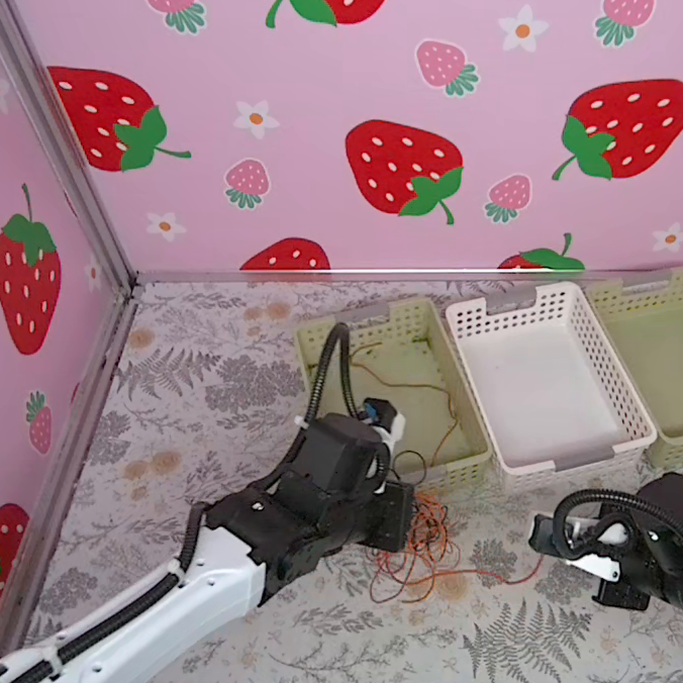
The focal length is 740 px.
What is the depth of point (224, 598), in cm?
53.1
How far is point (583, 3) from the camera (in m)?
0.933
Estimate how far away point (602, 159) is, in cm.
110.6
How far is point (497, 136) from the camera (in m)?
1.080
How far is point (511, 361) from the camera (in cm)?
112.3
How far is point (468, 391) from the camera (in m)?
0.991
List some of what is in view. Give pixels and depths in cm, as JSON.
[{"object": "white perforated basket", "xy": [540, 377], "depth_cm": 109.0}]
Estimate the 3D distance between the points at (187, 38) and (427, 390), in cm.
57.4
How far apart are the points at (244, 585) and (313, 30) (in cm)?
70.6
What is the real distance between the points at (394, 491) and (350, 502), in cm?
5.6
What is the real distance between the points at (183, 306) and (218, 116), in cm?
31.8
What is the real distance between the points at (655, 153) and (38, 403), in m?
0.953
